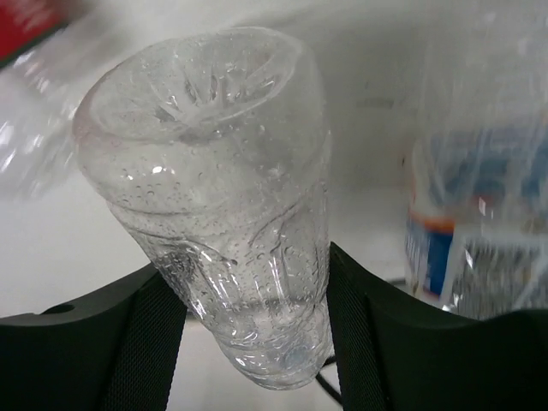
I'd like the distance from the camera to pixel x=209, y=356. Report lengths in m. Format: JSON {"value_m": 0.387}
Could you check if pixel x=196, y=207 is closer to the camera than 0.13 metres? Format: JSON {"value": true}
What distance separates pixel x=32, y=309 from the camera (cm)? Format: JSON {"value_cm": 35.0}
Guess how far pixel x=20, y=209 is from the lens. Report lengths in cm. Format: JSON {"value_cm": 21.8}
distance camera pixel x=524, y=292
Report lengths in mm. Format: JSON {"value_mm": 115}
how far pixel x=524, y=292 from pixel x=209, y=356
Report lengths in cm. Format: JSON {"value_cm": 34.6}
